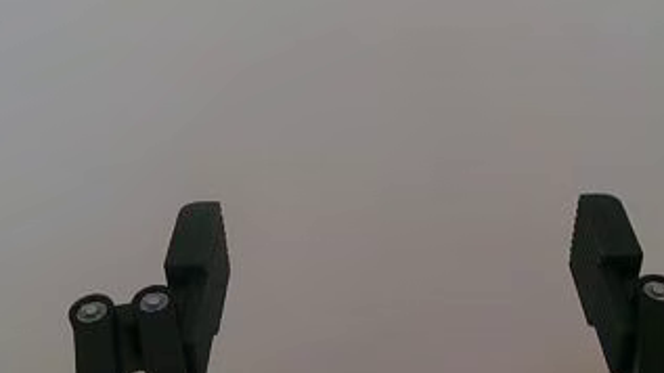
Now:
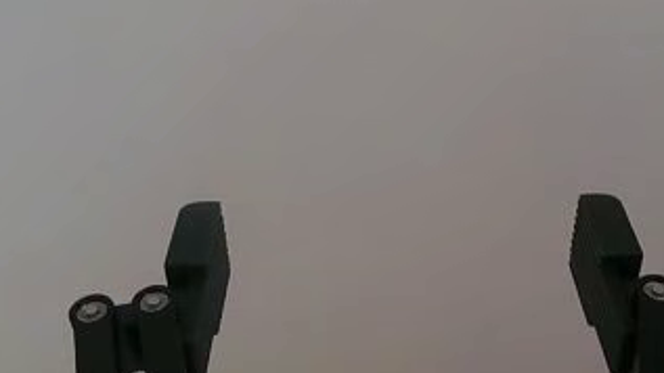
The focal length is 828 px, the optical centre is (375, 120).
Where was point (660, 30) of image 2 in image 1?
[509, 47]
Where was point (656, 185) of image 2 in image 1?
[508, 203]
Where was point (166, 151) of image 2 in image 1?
out of view
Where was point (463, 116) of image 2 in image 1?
[306, 135]
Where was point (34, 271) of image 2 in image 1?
out of view
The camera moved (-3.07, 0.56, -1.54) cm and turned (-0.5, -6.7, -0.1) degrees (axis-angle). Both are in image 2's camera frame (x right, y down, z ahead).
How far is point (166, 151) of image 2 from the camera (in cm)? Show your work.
In image 1: out of view, so can't triangulate
Depth by eye: about 37.3 cm
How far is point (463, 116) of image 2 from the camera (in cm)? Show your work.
In image 1: (306, 135)
Lens distortion: small
Without the rotation = (306, 135) rotated by (0.5, 6.7, 0.1) degrees = (403, 128)
Shift in x = 403 - 463 = -60 px
Pixels from centre = 403 - 375 = 28 px
Depth = (focal length * move right - pixels from centre * move ahead) / shift = (828 * (-3.07) - 28 * (-1.54)) / (-60) = (-2541.96 - (-43.12)) / (-60) = -2498.84 / (-60) = 41.6 cm
